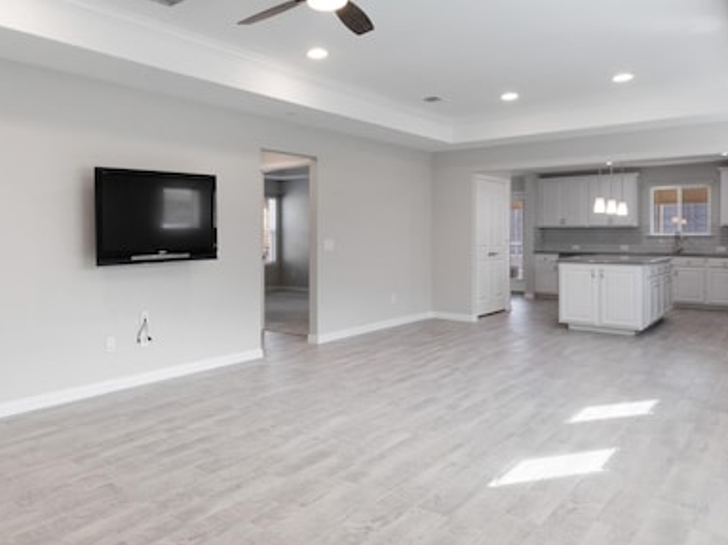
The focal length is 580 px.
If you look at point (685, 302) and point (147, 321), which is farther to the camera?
point (685, 302)

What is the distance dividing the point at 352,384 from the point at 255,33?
9.65 ft

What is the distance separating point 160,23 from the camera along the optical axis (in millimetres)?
3813

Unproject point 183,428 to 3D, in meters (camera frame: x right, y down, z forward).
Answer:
(-1.20, 1.01, 3.77)

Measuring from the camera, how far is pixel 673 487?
3267mm

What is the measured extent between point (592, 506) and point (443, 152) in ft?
20.9

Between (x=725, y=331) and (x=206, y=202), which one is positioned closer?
(x=206, y=202)

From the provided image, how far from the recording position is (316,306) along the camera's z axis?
22.0 ft

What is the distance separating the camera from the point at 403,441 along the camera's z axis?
147 inches

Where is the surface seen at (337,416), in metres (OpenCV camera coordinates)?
(-0.21, 0.99, 4.15)

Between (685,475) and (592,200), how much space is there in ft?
27.4

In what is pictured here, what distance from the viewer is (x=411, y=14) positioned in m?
3.84

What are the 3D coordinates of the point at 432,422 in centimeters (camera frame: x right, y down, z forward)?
(43, 99, 410)

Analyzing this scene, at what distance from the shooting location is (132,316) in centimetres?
462

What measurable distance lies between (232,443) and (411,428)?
3.86 feet

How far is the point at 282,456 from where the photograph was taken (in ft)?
11.2

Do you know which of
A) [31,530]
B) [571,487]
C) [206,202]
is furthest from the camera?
[206,202]

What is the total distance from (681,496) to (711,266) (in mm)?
8046

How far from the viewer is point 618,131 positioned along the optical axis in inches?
286

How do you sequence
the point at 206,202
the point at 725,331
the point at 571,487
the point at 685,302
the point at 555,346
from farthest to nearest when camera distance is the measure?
the point at 685,302 → the point at 725,331 → the point at 555,346 → the point at 206,202 → the point at 571,487

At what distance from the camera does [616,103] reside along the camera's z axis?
21.9 ft

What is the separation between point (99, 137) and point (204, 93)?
979 millimetres

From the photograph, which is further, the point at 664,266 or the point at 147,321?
the point at 664,266
